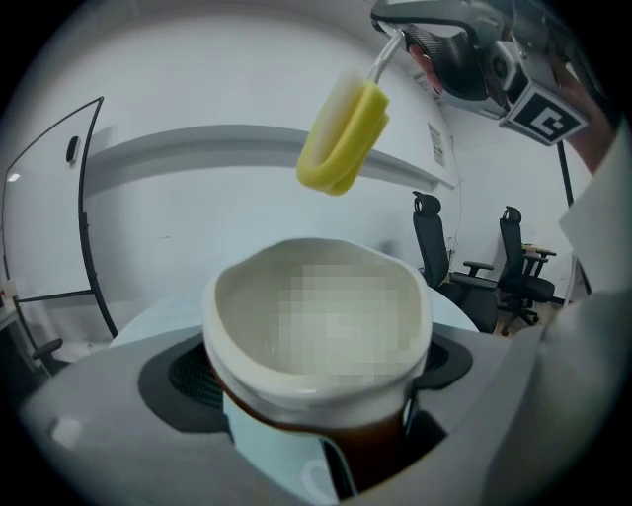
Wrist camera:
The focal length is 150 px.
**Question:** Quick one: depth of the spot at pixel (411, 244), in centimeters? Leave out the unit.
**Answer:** 160.0

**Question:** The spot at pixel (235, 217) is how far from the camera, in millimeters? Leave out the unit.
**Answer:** 810

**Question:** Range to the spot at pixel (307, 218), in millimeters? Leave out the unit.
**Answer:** 1009

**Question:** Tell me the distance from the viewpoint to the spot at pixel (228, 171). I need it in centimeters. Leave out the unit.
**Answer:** 75.0

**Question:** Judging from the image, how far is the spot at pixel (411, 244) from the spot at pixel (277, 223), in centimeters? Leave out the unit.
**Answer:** 153.0

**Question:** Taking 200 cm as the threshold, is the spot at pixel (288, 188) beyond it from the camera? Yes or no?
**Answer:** No

